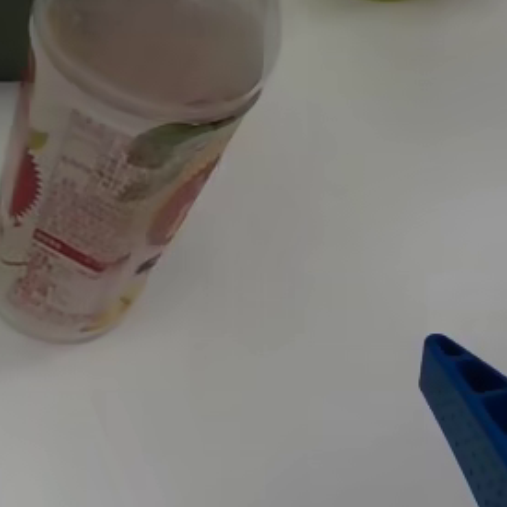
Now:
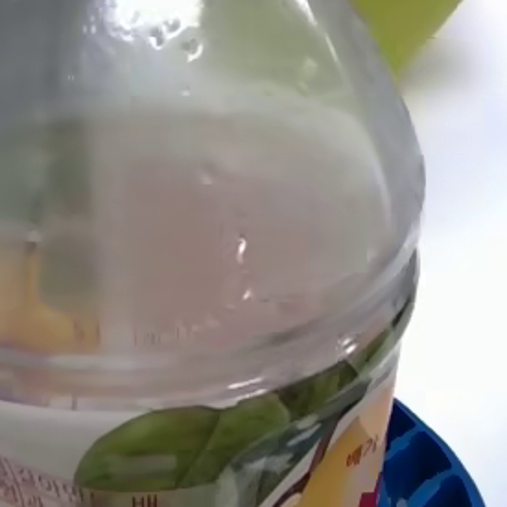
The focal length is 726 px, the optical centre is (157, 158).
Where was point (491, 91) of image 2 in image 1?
[505, 10]
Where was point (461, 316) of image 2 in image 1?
[450, 194]
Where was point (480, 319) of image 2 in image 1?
[466, 198]
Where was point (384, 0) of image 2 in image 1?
out of view
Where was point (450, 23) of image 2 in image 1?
out of view
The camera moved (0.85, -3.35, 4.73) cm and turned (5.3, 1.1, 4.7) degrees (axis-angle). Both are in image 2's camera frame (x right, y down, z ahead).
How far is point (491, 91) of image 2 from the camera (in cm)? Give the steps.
Same point in image 1: (505, 10)
Lens distortion: small
Without the rotation = (505, 10) rotated by (-5.3, -1.1, -4.7) degrees = (472, 53)
Shift in y = 53 - 91 = -38 px
Pixels from centre = 53 - 158 = -105 px
Depth = (focal length * move down - pixels from centre * move ahead) / shift = (726 * (-3.35) - (-105) * 4.73) / (-38) = (-2432.1 - (-496.65)) / (-38) = -1935.45 / (-38) = 50.9 cm
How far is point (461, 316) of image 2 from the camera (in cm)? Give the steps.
Same point in image 1: (450, 194)
Lens distortion: small
Without the rotation = (450, 194) rotated by (-5.3, -1.1, -4.7) degrees = (441, 238)
Shift in y = 238 - 316 = -78 px
Pixels from centre = 238 - 158 = 80 px
Depth = (focal length * move down - pixels from centre * move ahead) / shift = (726 * (-3.35) - 80 * 4.73) / (-78) = (-2432.1 - 378.4) / (-78) = -2810.5 / (-78) = 36.0 cm
